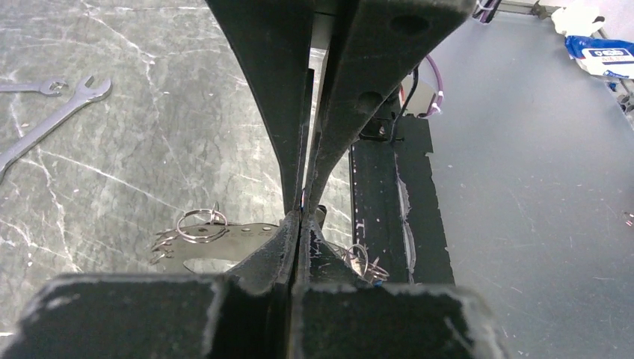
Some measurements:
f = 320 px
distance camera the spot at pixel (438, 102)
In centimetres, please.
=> 53.1
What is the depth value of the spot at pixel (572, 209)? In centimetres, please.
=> 45.6
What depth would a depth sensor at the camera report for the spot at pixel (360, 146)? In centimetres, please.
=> 47.3
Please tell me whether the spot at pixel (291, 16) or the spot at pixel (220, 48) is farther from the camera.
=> spot at pixel (220, 48)
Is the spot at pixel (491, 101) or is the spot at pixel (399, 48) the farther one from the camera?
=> spot at pixel (491, 101)
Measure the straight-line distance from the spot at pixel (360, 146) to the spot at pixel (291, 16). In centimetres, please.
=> 41.2
